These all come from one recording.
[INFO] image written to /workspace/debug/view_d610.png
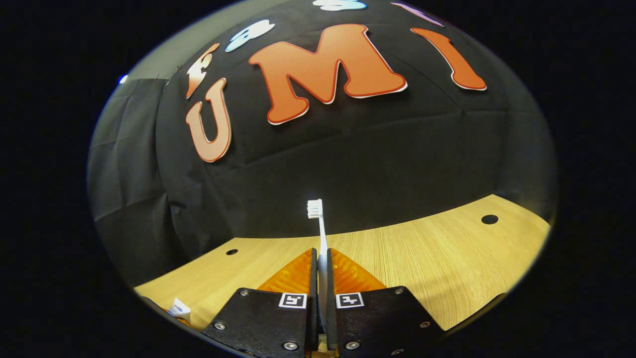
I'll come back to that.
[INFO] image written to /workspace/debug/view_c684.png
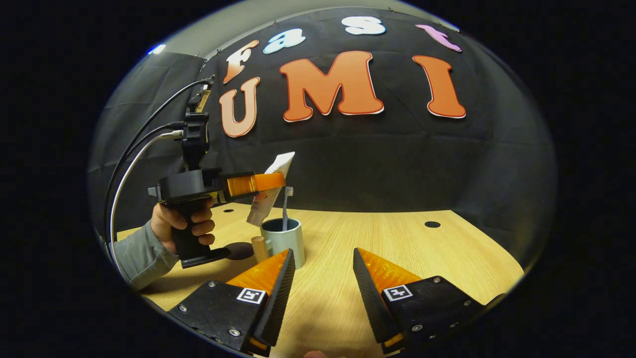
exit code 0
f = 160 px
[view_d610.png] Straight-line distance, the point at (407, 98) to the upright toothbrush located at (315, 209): 359 mm.
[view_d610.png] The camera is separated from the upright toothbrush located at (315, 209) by 176 mm.
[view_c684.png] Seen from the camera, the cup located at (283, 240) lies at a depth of 254 mm.
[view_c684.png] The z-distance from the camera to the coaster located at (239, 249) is 340 mm.
